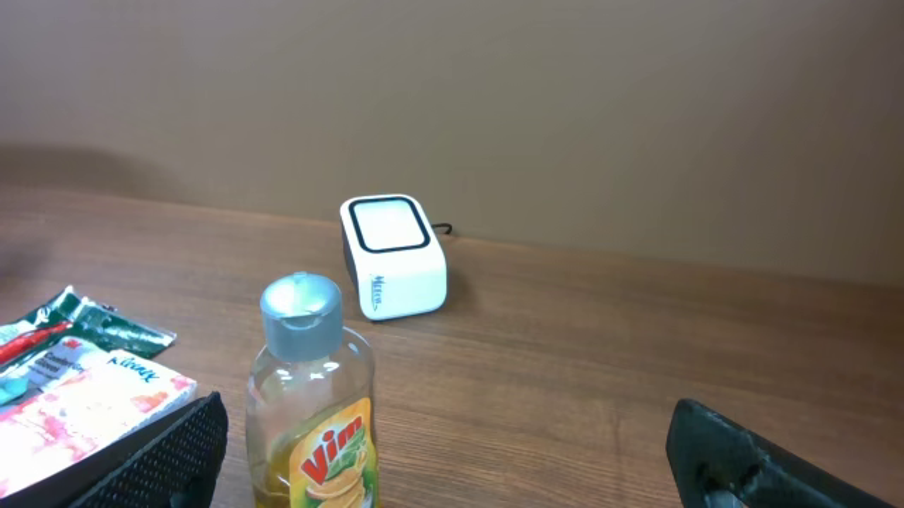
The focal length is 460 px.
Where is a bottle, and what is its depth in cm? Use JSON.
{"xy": [308, 416], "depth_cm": 18.8}
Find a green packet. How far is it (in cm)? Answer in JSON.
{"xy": [61, 337], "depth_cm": 38.1}
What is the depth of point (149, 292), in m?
0.476
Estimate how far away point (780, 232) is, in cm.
56.2
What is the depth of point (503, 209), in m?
0.617
